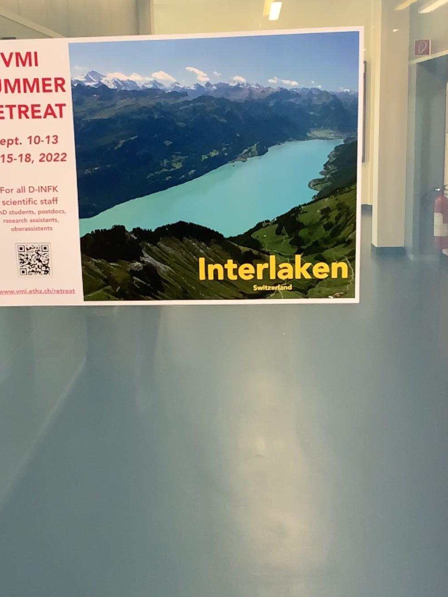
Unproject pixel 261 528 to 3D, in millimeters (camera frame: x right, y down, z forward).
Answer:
(143, 908, 2945)

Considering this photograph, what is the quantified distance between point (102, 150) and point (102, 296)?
0.17 meters

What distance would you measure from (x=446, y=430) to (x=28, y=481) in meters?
2.05

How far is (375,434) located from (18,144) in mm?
3203

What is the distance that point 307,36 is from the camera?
2.44ft

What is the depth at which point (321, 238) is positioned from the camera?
80 cm

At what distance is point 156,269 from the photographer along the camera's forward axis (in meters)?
0.81

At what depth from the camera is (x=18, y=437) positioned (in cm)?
330

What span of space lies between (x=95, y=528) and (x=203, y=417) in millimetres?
1149

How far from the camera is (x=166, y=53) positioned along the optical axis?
0.76 meters

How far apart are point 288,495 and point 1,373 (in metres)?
1.34

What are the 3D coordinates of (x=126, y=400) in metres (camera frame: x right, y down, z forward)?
(-0.57, 0.59, 4.20)

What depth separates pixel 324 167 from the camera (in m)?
0.77

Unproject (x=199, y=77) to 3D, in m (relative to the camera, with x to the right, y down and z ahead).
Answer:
(-0.03, -0.24, 0.76)

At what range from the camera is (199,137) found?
77 cm

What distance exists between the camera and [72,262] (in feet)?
2.66

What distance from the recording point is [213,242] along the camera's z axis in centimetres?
80
